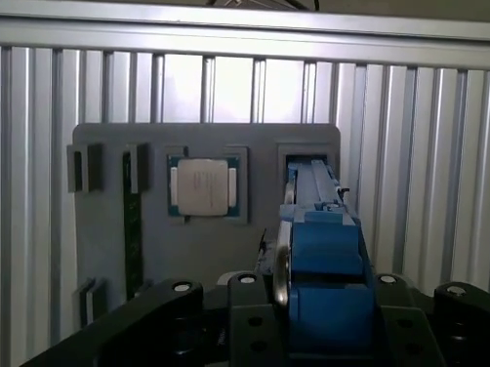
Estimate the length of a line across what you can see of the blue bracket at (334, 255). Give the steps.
Actual size ≈ 2.2 cm
Opposite edges: (291, 259), (366, 253)
Size in pixels = √((366 − 291)² + (259 − 253)²) = 75 px
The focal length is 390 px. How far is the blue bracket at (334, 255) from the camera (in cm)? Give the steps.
Depth = focal length × actual size ÷ size in pixels = 390 × 2.2 ÷ 75 = 11.4 cm
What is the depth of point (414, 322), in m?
0.09
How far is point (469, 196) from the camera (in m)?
0.31
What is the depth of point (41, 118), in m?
0.30
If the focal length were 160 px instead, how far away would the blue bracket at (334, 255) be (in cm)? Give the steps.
Depth = focal length × actual size ÷ size in pixels = 160 × 2.2 ÷ 75 = 4.7 cm
